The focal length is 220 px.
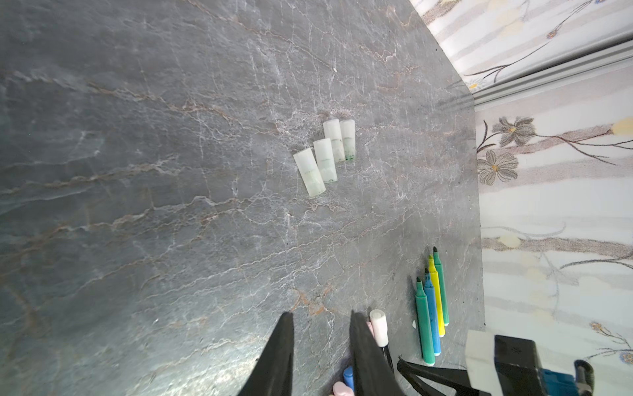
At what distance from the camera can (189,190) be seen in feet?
0.42

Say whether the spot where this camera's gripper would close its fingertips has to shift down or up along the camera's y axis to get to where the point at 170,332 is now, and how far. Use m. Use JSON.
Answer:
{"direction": "down", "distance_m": 0.018}

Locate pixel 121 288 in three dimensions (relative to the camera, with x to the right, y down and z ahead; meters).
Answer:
(-0.098, 0.042, 0.107)

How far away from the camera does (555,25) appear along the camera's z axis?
47.7 cm

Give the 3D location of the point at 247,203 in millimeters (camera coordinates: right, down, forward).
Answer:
(-53, 5, 154)

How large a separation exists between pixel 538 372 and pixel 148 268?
259mm

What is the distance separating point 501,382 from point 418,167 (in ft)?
0.83

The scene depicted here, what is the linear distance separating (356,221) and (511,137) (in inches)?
27.13

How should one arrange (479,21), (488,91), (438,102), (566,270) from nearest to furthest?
1. (438,102)
2. (479,21)
3. (566,270)
4. (488,91)

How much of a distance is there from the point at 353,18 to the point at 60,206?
290 millimetres

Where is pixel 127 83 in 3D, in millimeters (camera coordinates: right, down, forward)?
(-100, -54, 113)

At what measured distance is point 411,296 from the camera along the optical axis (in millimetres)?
312

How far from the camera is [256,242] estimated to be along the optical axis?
0.513 ft

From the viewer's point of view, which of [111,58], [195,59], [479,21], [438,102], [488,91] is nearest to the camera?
[111,58]

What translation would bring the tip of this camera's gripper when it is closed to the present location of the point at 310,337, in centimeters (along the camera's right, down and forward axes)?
(-1.0, 6.0, 9.1)

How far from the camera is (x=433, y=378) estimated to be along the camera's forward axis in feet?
0.79

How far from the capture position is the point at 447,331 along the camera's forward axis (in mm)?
398

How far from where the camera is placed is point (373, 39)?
11.00 inches

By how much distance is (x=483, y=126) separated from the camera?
0.70 meters

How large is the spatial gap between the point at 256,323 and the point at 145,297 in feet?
0.23

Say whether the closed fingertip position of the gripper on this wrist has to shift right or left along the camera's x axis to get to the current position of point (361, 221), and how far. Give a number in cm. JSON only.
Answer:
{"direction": "right", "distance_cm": 4.3}

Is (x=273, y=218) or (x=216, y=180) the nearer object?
(x=216, y=180)

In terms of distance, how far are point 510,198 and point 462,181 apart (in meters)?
0.26

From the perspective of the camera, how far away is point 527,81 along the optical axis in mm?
613

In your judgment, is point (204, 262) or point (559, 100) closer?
point (204, 262)

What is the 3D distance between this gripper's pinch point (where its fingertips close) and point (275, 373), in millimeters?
33

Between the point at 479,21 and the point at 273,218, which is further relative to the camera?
the point at 479,21
